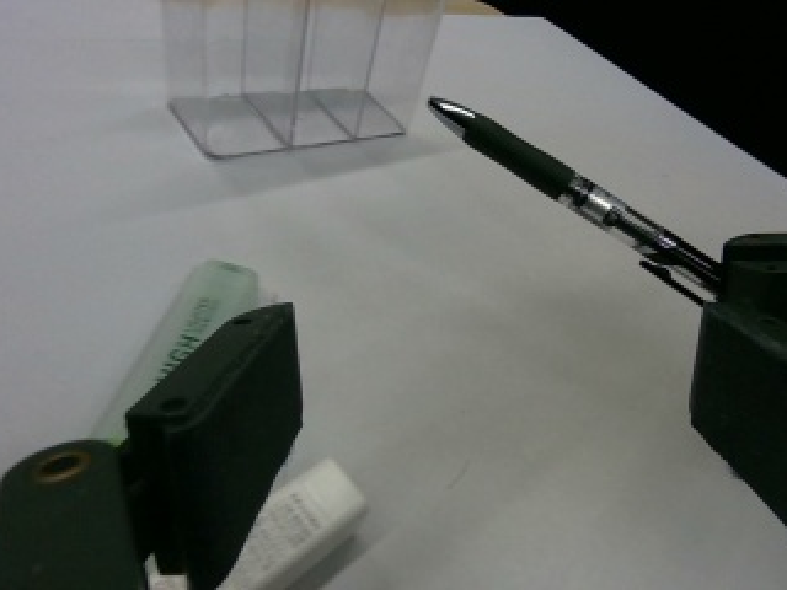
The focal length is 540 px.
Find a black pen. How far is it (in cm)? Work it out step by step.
Pixel: (670, 254)
Endpoints: (429, 98), (716, 289)
Size in pixels = √((716 − 429)² + (289 − 98)²) = 345 px
True size ≈ 11.8 cm
Depth = focal length × true size ÷ size in pixels = 540 × 11.8 ÷ 345 = 18.5 cm
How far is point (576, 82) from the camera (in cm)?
51.0
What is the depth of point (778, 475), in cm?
7.5
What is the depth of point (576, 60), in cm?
55.8
